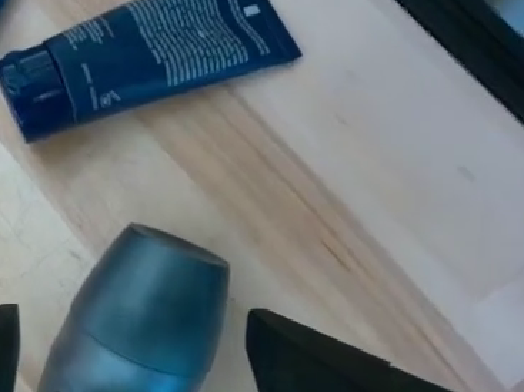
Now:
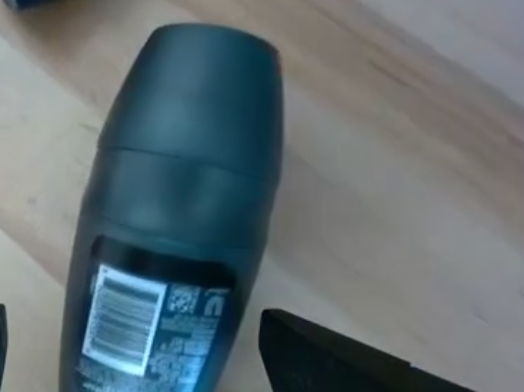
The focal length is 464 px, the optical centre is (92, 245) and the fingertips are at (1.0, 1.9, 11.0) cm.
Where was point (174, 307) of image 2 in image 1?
out of view
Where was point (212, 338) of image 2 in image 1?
out of view
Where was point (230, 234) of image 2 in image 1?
out of view
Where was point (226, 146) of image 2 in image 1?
[167, 353]
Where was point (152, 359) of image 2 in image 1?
out of view
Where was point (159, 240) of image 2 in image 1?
out of view
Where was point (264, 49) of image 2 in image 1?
[215, 271]
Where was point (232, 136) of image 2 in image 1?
[173, 345]
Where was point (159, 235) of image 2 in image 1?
out of view
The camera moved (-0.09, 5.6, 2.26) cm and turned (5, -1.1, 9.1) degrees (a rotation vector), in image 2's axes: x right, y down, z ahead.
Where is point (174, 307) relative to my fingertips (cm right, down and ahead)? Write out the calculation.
Match in image 1: out of view, so can't triangulate
Estimated depth ~ 9.8 cm
Right of the camera = (x - centre x) * depth / focal length = (174 - 92) * 9.8 / 464 = 1.7 cm
Down from the camera = (y - centre y) * depth / focal length = (307 - 245) * 9.8 / 464 = 1.3 cm
Offset = (right, down, depth) - fingertips = (1.7, 1.3, 9.8) - (1.0, 1.9, 11.0) = (0.7, -0.6, -1.2) cm
Between the fingers? yes
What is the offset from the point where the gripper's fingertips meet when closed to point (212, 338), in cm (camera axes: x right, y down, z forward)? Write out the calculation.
Match in image 1: out of view, so can't triangulate
Estimated depth ~ 10.2 cm
Right of the camera = (x - centre x) * depth / focal length = (212 - 92) * 10.2 / 464 = 2.6 cm
Down from the camera = (y - centre y) * depth / focal length = (338 - 245) * 10.2 / 464 = 2.0 cm
Offset = (right, down, depth) - fingertips = (2.6, 2.0, 10.2) - (1.0, 1.9, 11.0) = (1.6, 0.1, -0.8) cm
Between the fingers? yes
